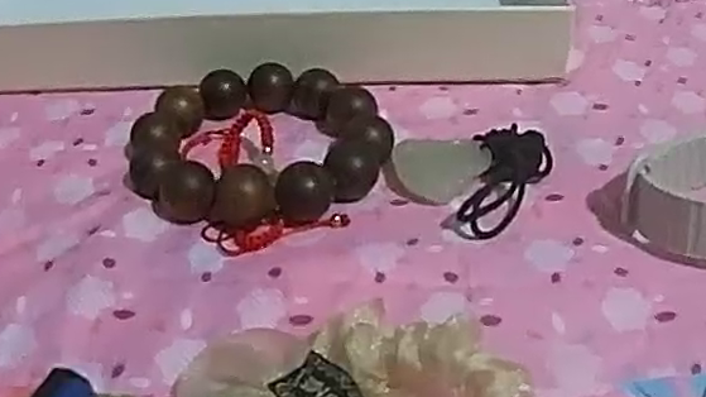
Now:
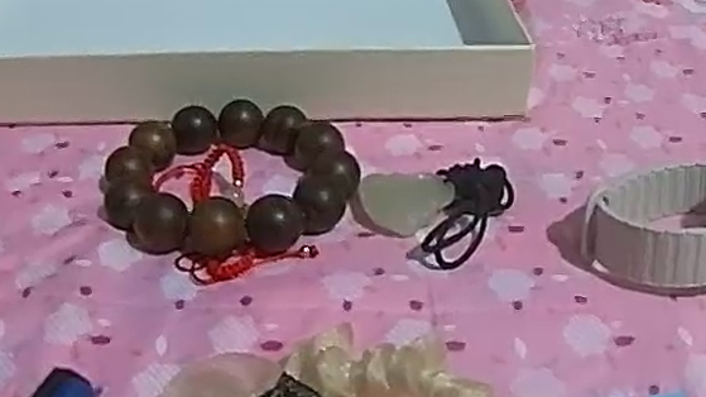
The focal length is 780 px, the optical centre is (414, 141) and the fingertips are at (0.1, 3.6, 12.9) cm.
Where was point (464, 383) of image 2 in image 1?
[498, 364]
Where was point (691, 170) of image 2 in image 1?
out of view
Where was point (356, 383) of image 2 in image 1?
[387, 362]
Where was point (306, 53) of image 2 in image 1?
[337, 15]
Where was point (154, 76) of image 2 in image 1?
[181, 40]
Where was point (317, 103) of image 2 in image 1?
[349, 66]
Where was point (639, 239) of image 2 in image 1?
[682, 209]
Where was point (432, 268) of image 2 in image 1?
[467, 238]
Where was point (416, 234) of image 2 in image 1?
[451, 202]
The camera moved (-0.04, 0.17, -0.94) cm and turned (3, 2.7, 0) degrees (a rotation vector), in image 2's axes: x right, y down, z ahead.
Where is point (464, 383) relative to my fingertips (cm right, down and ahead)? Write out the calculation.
In image 1: (498, 364)
Lens distortion: too large to triangulate
Estimated depth ≈ 16.8 cm
Right of the camera ≈ 1.1 cm
Down from the camera ≈ 5.4 cm
From the fingertips = (right, down, depth) - fingertips = (1.1, 5.4, 16.8) - (0.1, 3.6, 12.9) = (1.0, 1.8, 3.9) cm
If I closed now, would that point be between the fingertips? no
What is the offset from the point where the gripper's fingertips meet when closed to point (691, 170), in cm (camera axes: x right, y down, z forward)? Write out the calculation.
In image 1: out of view, so can't triangulate
Estimated depth ≈ 28.5 cm
Right of the camera ≈ 10.6 cm
Down from the camera ≈ 1.1 cm
From the fingertips = (right, down, depth) - fingertips = (10.6, 1.1, 28.5) - (0.1, 3.6, 12.9) = (10.5, -2.5, 15.6) cm
If I closed now, would that point be between the fingertips? no
